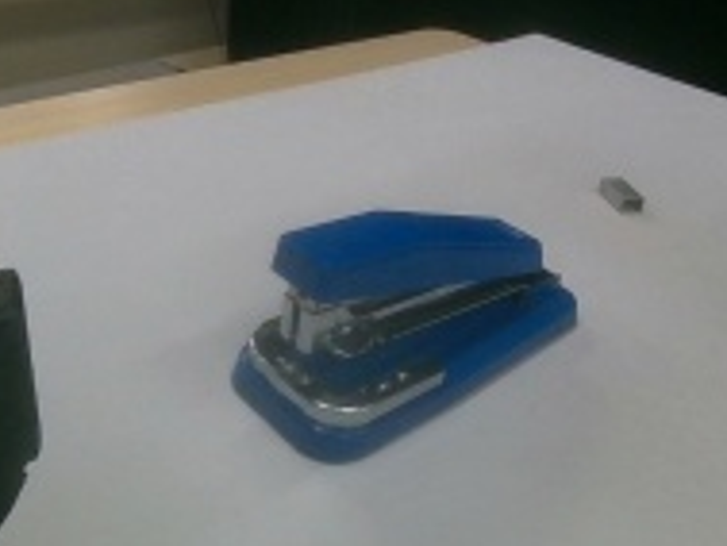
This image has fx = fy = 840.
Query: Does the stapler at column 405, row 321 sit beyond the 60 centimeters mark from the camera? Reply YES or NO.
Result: NO
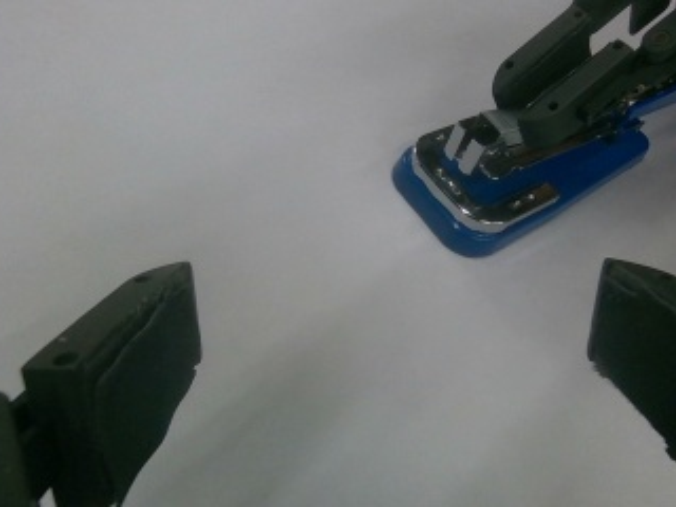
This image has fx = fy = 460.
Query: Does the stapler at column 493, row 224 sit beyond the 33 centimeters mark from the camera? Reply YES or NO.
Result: NO
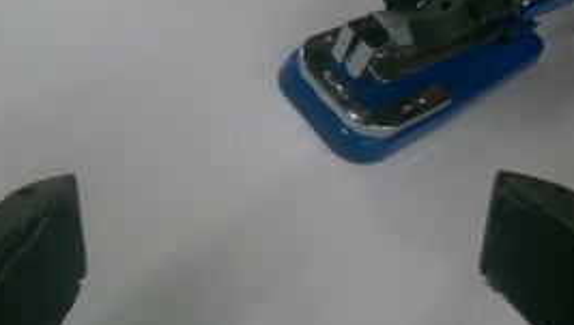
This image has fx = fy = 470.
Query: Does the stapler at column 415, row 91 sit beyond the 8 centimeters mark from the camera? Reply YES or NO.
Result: YES
